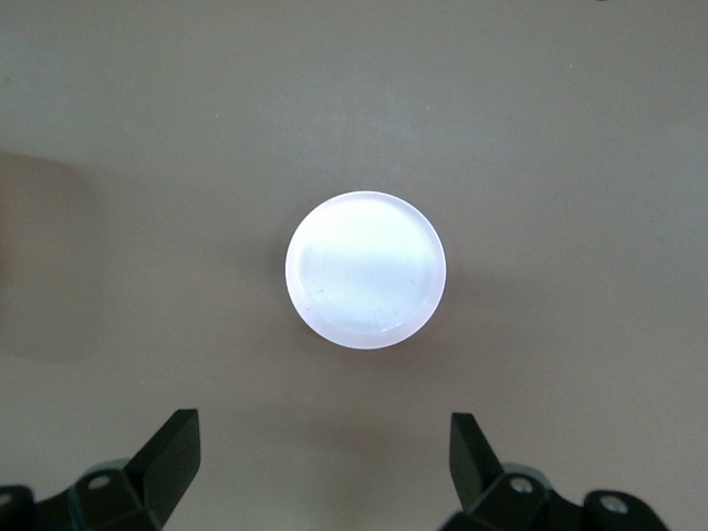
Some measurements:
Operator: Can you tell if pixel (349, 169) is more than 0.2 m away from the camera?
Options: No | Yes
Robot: Yes
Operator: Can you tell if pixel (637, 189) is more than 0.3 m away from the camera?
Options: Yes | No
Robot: Yes
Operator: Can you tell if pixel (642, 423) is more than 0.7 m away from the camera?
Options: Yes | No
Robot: No
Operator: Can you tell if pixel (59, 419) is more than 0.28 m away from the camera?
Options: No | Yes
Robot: Yes
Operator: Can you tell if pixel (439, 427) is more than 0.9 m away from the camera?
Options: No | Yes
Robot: No
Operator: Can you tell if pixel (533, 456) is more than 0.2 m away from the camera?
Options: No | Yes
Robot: Yes
